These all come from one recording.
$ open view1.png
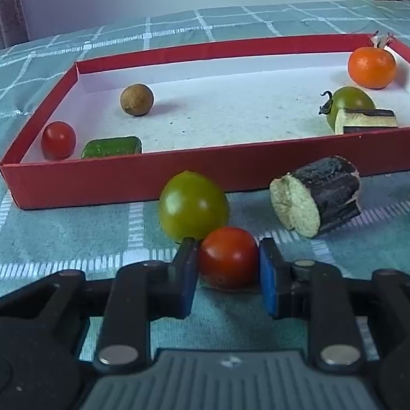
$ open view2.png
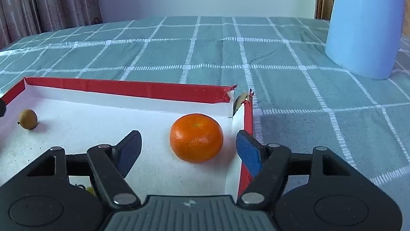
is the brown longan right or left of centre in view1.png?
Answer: left
